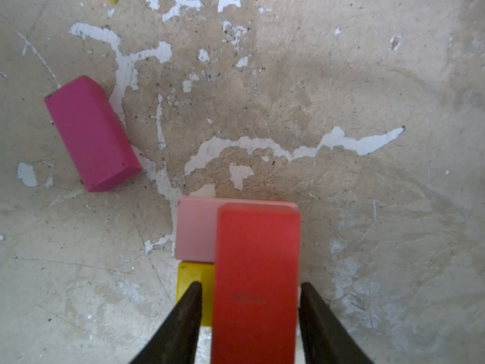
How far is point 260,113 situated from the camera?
0.132m

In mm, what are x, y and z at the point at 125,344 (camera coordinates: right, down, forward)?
(-74, 96, 134)

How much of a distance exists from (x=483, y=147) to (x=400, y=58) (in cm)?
7.4

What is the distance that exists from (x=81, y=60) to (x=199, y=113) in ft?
0.285

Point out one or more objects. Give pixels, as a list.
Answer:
- red block [255,267]

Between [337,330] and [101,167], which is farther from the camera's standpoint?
[101,167]

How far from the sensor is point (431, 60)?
0.126 metres

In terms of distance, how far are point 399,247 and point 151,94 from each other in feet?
0.603

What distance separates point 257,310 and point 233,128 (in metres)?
0.097

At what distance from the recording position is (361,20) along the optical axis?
0.130 m

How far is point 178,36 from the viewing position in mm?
137

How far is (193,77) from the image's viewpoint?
13.6cm

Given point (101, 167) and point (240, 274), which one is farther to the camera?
point (101, 167)

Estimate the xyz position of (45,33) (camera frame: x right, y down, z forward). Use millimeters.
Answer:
(-133, -95, 143)

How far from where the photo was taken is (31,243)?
0.458 ft

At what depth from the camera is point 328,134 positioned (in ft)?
0.423

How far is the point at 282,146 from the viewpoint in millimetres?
131

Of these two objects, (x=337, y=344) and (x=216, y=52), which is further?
(x=216, y=52)
